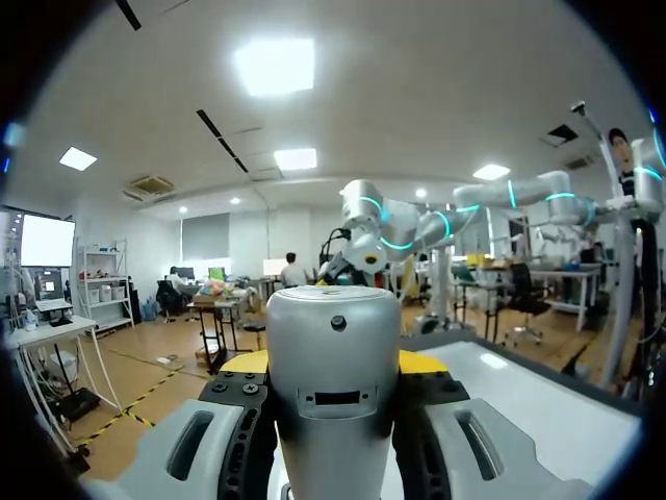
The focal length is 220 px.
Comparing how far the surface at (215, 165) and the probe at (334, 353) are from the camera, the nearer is the probe at (334, 353).
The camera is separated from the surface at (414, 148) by 2.88 metres.
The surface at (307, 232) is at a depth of 4.98 metres.
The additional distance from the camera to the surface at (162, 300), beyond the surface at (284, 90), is 2.06 metres.
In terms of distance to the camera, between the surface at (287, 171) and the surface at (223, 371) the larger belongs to the surface at (287, 171).
